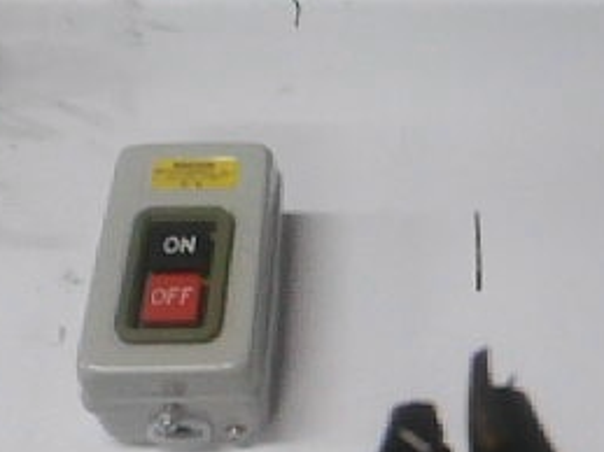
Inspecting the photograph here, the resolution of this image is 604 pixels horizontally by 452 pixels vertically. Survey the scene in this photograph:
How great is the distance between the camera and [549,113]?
1.567ft

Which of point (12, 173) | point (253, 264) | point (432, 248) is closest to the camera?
point (253, 264)

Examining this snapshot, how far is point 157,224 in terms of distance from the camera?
1.292ft

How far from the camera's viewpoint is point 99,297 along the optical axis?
0.381 m

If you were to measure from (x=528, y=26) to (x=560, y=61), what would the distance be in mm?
26

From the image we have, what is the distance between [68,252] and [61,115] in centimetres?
7.2

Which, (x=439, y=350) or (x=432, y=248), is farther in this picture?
(x=432, y=248)

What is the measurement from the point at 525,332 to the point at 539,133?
0.317ft

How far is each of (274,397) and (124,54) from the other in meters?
0.186

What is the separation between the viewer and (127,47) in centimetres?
52.0

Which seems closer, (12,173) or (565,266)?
(565,266)

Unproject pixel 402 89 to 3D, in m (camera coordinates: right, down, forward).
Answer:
(0.043, -0.059, 0.492)

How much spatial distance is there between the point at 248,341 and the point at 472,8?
22.6cm

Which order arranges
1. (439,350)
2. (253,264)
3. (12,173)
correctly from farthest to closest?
(12,173) > (439,350) > (253,264)

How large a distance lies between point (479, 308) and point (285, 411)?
0.080 m

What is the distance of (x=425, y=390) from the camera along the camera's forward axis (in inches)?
15.98

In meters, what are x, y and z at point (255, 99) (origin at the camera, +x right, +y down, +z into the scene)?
(-0.020, -0.054, 0.494)

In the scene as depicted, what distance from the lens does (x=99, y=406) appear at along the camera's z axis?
0.380m

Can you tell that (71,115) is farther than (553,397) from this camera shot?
Yes

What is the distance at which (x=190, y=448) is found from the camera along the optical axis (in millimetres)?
400

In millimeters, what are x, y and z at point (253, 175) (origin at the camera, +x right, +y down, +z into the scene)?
(-17, -18, 404)

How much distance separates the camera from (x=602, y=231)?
439mm

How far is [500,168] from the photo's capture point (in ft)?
1.516
